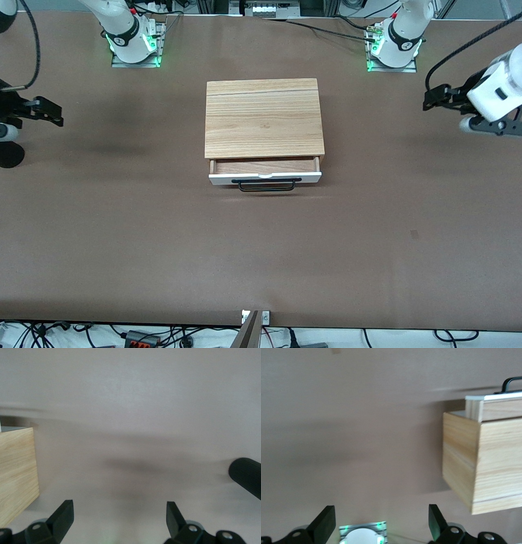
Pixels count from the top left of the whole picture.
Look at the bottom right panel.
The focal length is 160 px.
- I'd like to know which is nearer the camera: the base plate at (363,534) or the spot at pixel (495,362).
- The spot at pixel (495,362).
- Which one is more distant from the lens: the drawer at (493,399) or the spot at pixel (409,394)?
- The spot at pixel (409,394).
- Tell which is farther away: the spot at pixel (433,530) or the spot at pixel (456,376).
- The spot at pixel (456,376).
- Next: the spot at pixel (484,461) or the spot at pixel (350,385), which is closer to the camera?
- The spot at pixel (484,461).
- How far is the spot at pixel (267,359) from where the picture was taken?
- 42.5 centimeters.
